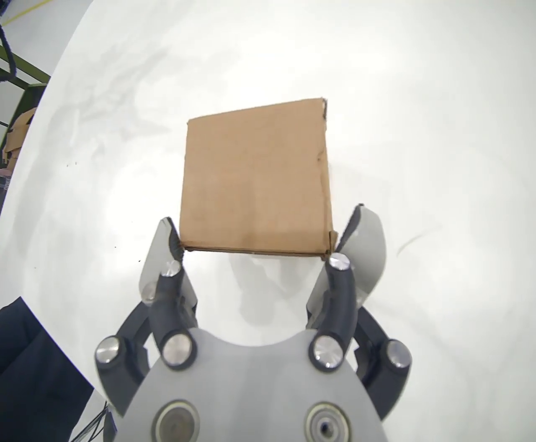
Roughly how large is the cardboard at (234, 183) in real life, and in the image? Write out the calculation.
Physical span ≈ 7.5 cm
Opposite edges: (183, 187), (328, 176)
Apparent span = √((328 − 183)² + (187 − 176)²) = 145 px
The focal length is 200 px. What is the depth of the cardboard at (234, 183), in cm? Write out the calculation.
Distance from the camera = focal length × physical span / apparent span = 200 × 7.5 / 145 = 10.3 cm
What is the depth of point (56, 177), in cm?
29.7
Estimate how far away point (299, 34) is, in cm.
20.5
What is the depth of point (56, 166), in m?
0.30
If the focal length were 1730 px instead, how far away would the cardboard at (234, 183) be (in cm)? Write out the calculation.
Distance from the camera = focal length × physical span / apparent span = 1730 × 7.5 / 145 = 89.5 cm
